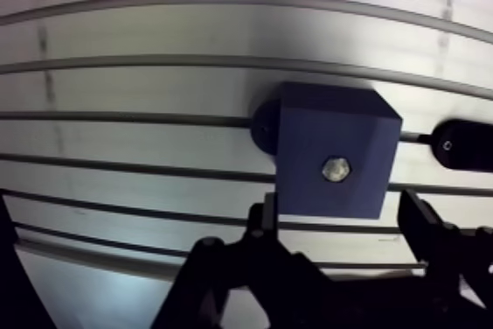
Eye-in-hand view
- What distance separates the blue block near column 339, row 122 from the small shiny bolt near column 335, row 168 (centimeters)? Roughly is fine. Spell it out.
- three centimetres
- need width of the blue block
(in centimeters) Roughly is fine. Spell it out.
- seven centimetres
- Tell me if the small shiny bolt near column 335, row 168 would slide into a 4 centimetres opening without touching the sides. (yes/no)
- yes
